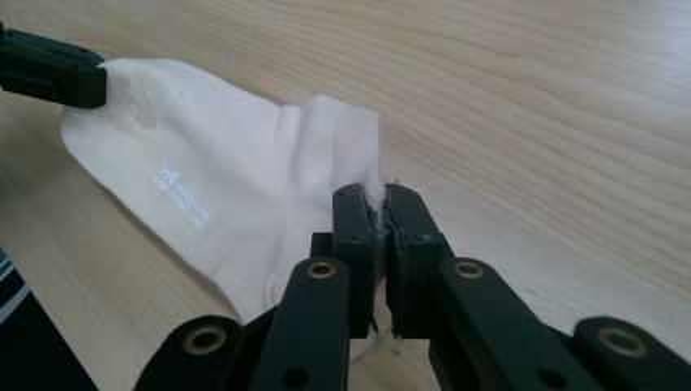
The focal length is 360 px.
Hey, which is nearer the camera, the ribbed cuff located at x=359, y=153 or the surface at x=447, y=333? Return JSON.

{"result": "surface at x=447, y=333"}

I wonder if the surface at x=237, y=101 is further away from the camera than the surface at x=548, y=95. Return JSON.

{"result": false}

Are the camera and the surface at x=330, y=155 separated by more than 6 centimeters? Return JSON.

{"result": true}

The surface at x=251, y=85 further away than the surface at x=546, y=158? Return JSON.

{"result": true}

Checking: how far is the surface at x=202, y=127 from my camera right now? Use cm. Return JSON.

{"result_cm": 13.8}

